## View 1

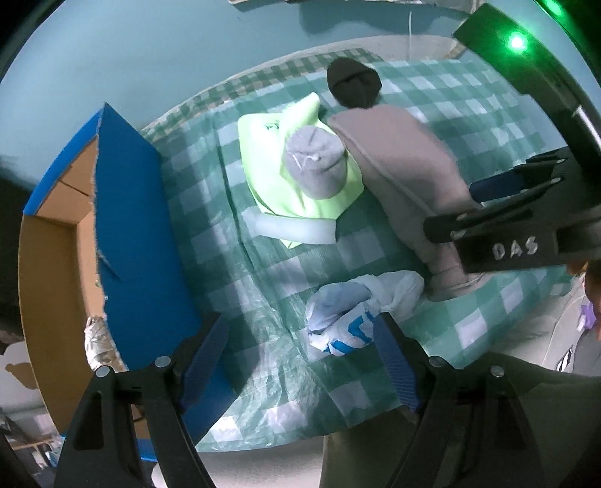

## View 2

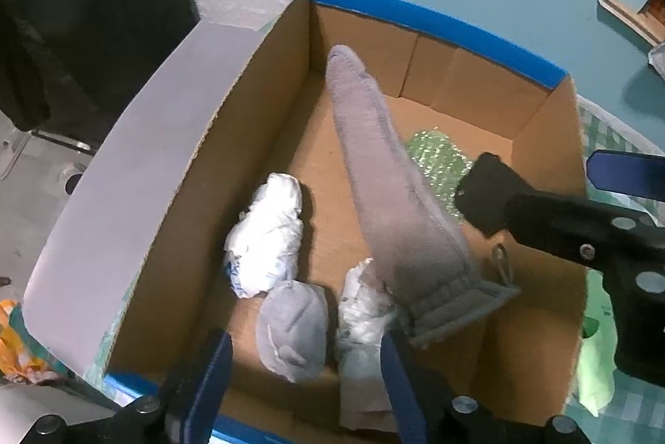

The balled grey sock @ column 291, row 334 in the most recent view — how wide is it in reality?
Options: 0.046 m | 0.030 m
0.046 m

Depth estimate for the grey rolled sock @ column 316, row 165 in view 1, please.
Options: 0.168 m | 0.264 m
0.168 m

